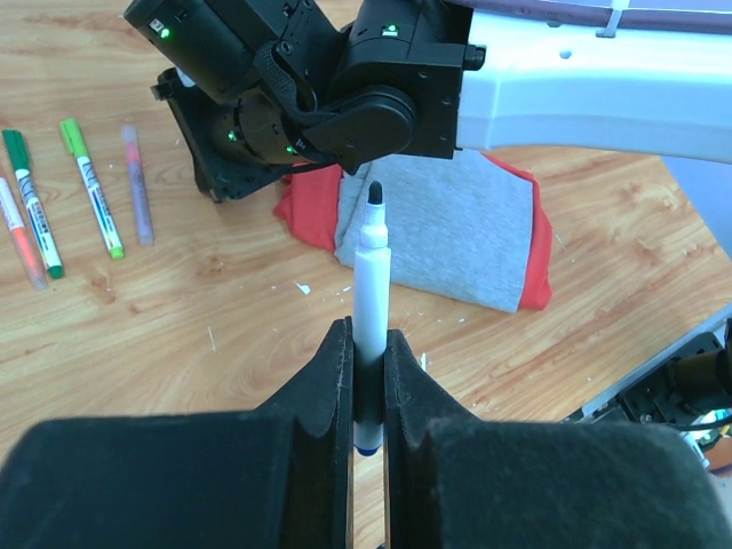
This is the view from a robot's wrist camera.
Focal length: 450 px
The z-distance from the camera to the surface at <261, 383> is 14.8 in.
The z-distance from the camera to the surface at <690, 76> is 7.1 in.
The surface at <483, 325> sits 18.6 in from the camera.
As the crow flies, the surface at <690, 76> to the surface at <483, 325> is 12.6 in.
